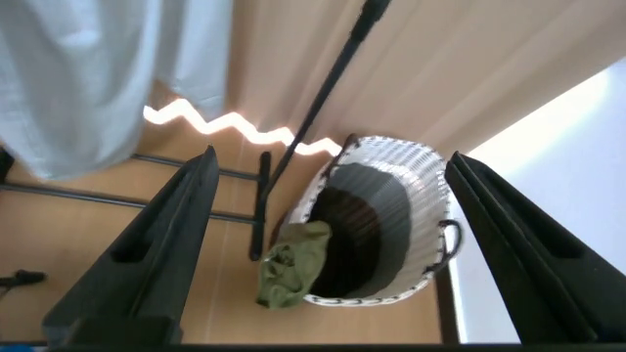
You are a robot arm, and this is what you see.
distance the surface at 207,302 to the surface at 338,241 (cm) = 44.2
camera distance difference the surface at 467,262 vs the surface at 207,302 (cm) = 17.1
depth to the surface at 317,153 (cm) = 120.4
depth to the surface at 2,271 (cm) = 72.6
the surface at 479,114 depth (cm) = 98.5
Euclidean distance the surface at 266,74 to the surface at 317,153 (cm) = 37.3
